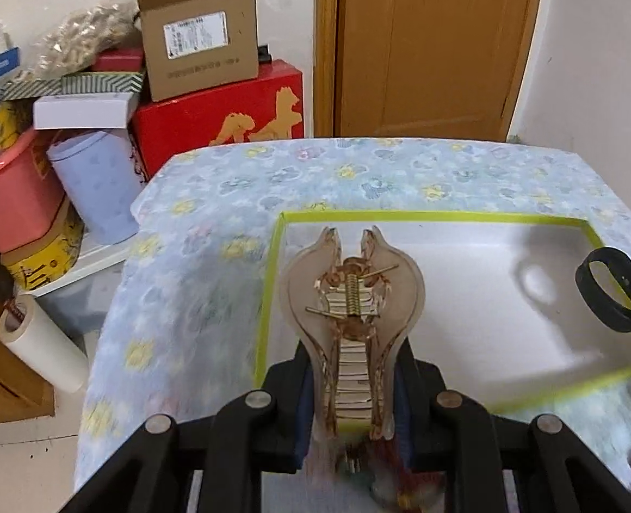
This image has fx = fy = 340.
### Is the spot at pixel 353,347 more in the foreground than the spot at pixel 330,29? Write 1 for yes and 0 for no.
1

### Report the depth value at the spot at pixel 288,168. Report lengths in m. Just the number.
0.349

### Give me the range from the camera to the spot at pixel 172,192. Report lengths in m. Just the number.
0.331

